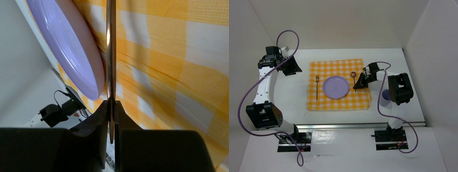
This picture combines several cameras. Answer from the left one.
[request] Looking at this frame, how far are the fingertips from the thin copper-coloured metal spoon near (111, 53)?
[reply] 5.9 cm.
